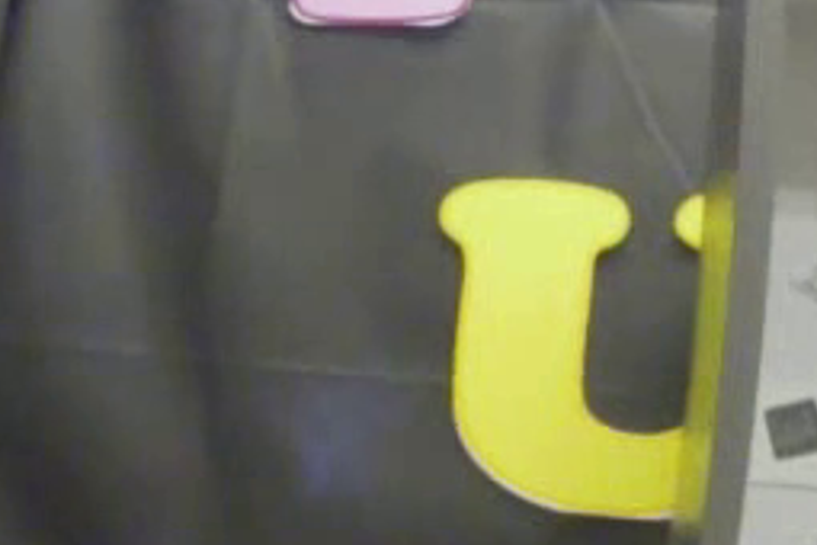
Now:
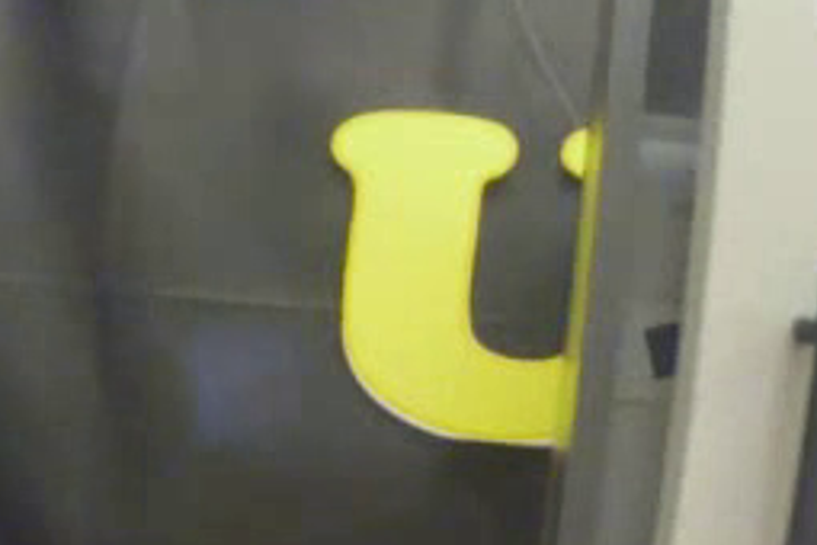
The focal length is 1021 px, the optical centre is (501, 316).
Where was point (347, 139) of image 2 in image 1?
[455, 208]
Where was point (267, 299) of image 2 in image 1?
[376, 372]
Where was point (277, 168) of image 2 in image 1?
[384, 237]
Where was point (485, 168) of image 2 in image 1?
[597, 237]
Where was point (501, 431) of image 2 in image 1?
[616, 505]
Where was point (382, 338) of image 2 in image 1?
[494, 411]
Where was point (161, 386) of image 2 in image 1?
[271, 457]
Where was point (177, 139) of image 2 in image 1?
[283, 208]
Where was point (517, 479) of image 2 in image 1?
out of view
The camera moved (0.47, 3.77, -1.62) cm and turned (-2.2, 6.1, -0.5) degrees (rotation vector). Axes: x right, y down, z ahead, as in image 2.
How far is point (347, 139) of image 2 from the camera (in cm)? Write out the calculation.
Match in image 1: (455, 208)
Lens distortion: too large to triangulate
Estimated depth ≈ 91.0 cm
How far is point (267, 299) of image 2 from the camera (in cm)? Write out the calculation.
Match in image 1: (376, 372)
Lens distortion: too large to triangulate
Estimated depth ≈ 91.2 cm
